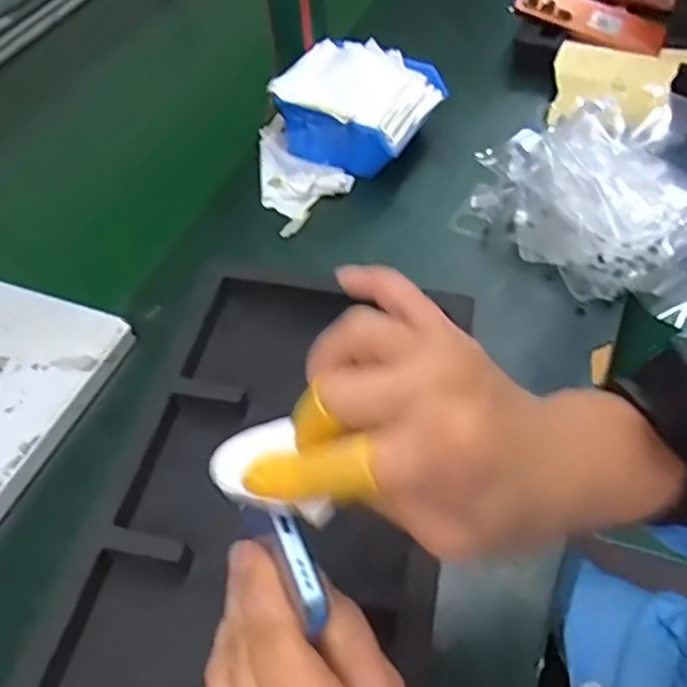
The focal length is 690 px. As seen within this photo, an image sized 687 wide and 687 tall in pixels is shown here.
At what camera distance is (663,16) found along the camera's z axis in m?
0.85

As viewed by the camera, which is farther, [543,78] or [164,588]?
[543,78]

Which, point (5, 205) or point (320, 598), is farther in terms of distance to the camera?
point (5, 205)

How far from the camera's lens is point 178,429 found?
0.49 metres

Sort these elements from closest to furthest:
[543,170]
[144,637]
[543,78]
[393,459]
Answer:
1. [393,459]
2. [144,637]
3. [543,170]
4. [543,78]

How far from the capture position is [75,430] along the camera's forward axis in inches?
19.61

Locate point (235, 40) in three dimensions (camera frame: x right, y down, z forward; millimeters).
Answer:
(-258, -729, 1652)

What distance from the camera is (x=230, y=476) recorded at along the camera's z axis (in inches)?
10.85

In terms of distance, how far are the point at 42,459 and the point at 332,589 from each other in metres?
0.29

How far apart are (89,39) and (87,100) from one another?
0.13 meters

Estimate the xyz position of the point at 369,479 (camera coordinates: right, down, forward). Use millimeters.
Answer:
(9, 49, 248)

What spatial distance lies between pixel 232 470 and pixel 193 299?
30.0cm

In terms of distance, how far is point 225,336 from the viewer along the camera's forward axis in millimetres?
529

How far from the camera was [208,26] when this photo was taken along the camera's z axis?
66.31 inches

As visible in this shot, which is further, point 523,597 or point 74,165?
point 74,165

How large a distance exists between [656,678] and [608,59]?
0.60 metres

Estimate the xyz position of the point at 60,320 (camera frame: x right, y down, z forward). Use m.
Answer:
(-0.227, -0.018, 0.553)

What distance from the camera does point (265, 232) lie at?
25.24 inches

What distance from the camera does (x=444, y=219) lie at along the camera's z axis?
64.7cm

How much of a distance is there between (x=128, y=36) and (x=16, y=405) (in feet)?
4.75

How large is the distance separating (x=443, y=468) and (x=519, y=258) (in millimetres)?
401

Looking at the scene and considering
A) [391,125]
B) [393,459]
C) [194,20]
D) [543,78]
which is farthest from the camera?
[194,20]

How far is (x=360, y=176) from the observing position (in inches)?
26.23
